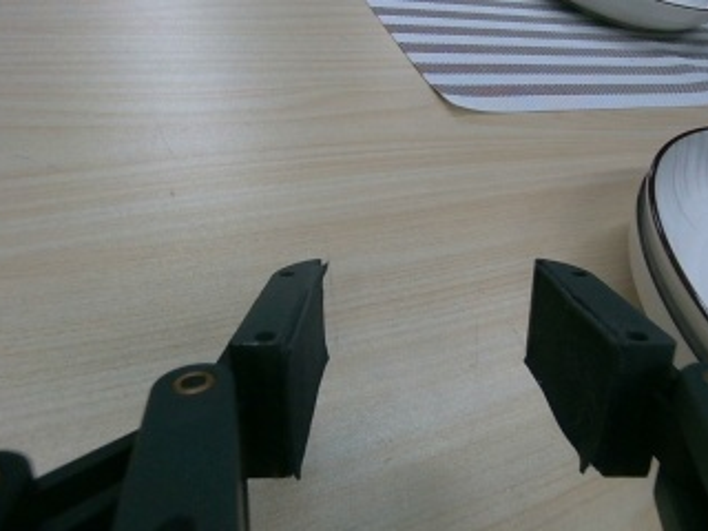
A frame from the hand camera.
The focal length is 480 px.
Along the camera's viewing axis, point [352, 505] is 11.4 cm out.
When point [609, 436] and point [326, 388] are compared by distance to the camera, the closer is point [609, 436].
Going straight from point [326, 388] to point [567, 361] covers 7.0 cm.
The z-distance from the camera to point [195, 162] is 18.1 cm.
